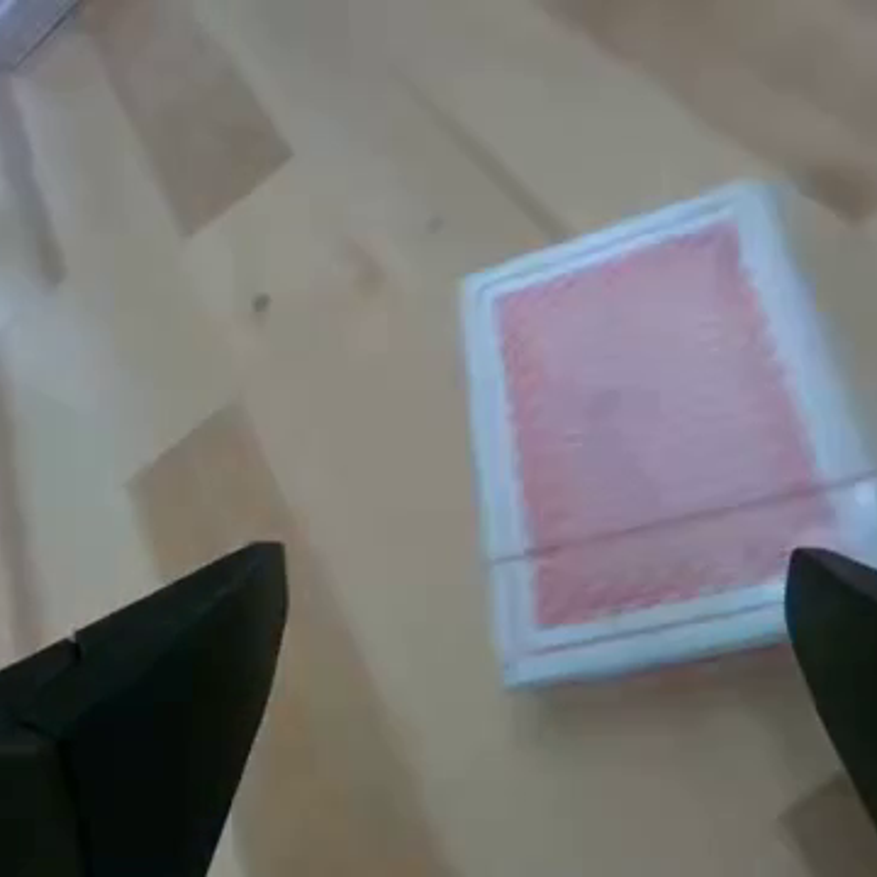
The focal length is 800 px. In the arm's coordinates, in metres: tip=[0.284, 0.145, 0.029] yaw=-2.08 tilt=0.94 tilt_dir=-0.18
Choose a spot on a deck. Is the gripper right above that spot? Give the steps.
Deck: at (661, 451)
Going straight down, the gripper lands at: (624, 652)
Error right in the image: about 0.012 m
Error up in the image: about 0.039 m
Image right, in the arm's axes = (cos(yaw), sin(yaw)) = (cos(-2.08), sin(-2.08)) = (-0.487, -0.873)
Image up, in the arm's axes = (-sin(yaw), cos(yaw)) = (0.873, -0.487)
Move = error right * image right + error up * image up = 0.012 * (-0.487, -0.873) + 0.039 * (0.873, -0.487) = (0.028, -0.029) m
Goal = tip + move = (0.284, 0.145) + (0.028, -0.029) = (0.312, 0.116) m
Length of the move = sqrt(0.028^2 + (-0.029)^2) = 0.040 m
Lined up (within 0.02 m)? 0.040 >= 0.02, so no
